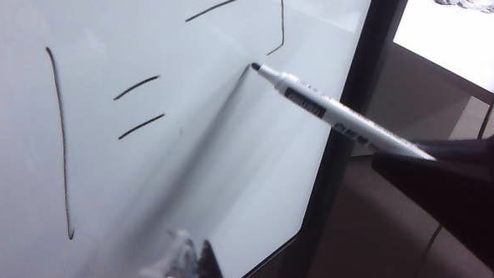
How far forward along the tool axis does the marker pen at (x=341, y=118) sit relative to the gripper's fingertips (centimeters)? Roughly is fine.
=> 14 cm.
sideways move needed to align with the marker pen at (x=341, y=118) (centimeters)? Roughly is fine.
=> Right 7 cm.
